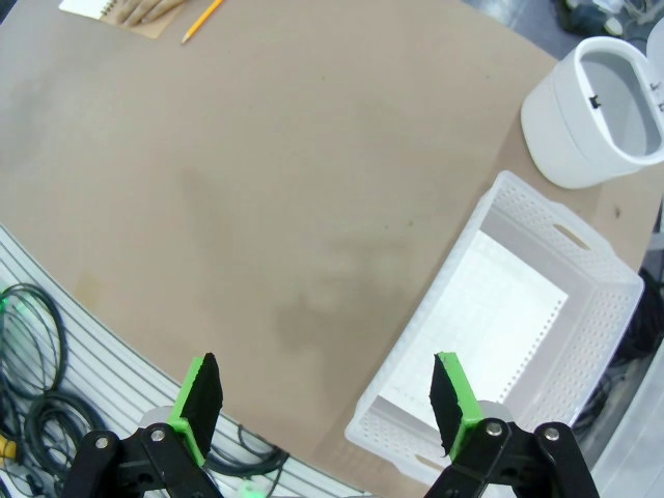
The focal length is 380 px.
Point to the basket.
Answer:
(425, 323)

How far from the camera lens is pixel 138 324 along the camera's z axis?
408 millimetres

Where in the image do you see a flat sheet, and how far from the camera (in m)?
[498,301], 0.386 m

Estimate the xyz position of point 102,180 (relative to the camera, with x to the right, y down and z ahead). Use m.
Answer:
(-0.295, -0.100, 0.414)

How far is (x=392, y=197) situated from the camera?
39.7 centimetres

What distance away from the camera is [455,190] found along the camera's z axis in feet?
1.29

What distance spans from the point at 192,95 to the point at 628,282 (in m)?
0.55

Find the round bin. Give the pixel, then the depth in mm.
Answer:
(597, 109), 264 mm

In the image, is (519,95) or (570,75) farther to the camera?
(519,95)

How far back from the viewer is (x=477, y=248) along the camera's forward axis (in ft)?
1.28

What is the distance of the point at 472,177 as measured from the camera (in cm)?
39.4

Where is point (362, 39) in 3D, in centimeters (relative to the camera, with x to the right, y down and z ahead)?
(3.6, -26.3, 40.2)

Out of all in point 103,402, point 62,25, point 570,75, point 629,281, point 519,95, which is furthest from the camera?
point 103,402

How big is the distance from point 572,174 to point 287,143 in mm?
314

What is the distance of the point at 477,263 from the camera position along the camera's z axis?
1.274 feet

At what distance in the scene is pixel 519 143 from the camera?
1.286ft

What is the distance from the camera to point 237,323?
1.319ft

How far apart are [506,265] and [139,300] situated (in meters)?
0.42

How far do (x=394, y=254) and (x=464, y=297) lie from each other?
0.291 ft

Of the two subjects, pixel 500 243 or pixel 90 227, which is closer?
pixel 500 243
